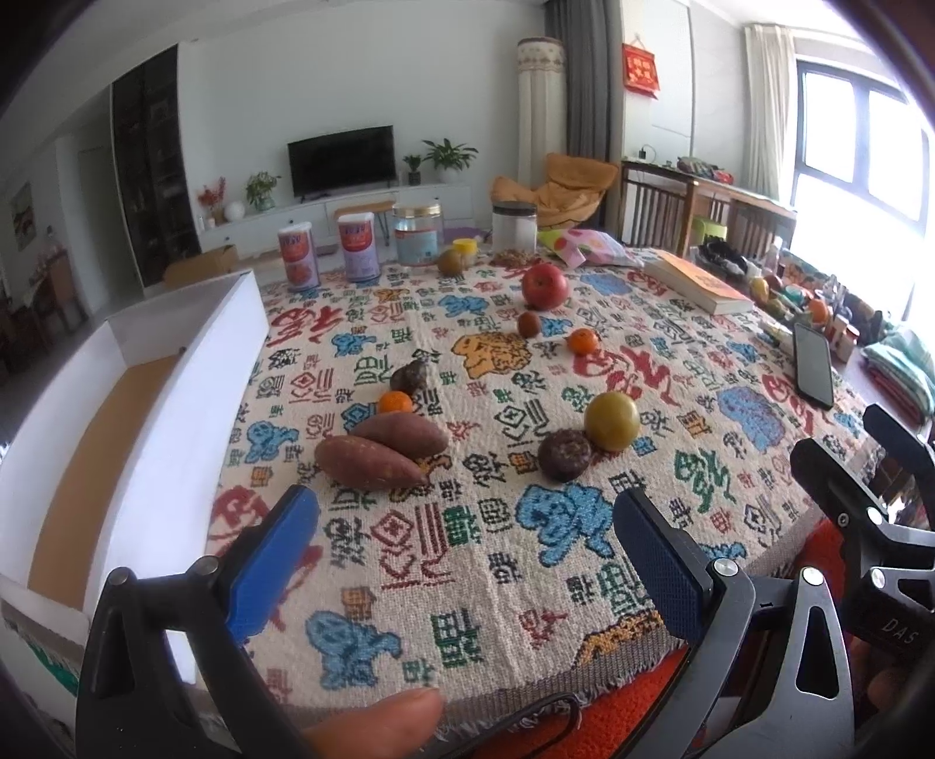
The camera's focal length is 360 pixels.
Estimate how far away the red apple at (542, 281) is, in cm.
50.2
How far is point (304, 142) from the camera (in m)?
2.212
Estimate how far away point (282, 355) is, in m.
0.434
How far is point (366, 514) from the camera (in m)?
0.255
